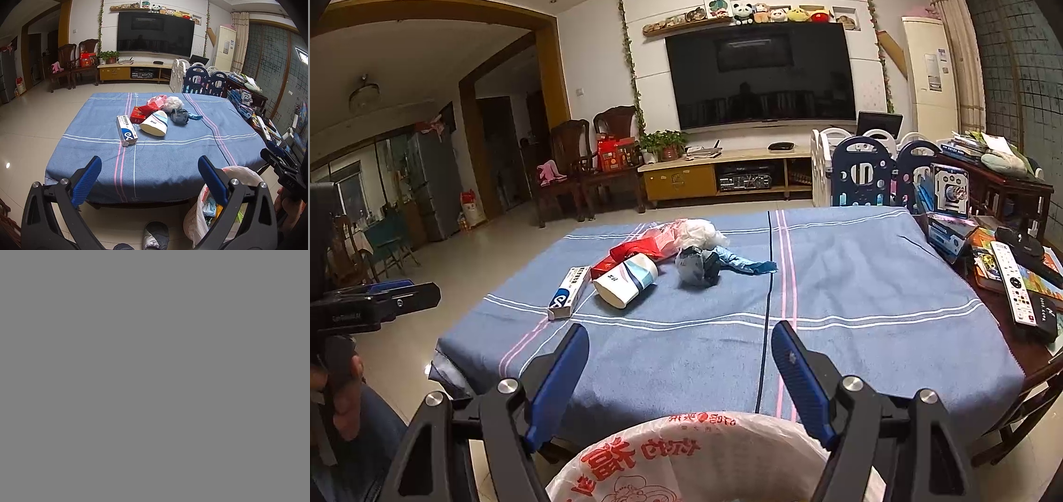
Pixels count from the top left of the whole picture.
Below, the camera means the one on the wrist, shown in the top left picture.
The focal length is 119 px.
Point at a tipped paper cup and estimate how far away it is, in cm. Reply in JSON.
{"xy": [155, 124], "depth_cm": 38.6}
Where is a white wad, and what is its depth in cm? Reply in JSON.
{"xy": [174, 101], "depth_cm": 48.3}
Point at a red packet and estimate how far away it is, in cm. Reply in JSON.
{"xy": [137, 116], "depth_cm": 43.8}
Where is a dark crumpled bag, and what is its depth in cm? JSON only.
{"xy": [179, 116], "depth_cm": 43.6}
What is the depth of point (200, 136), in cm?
39.7
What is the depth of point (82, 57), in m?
1.782
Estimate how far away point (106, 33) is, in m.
1.903
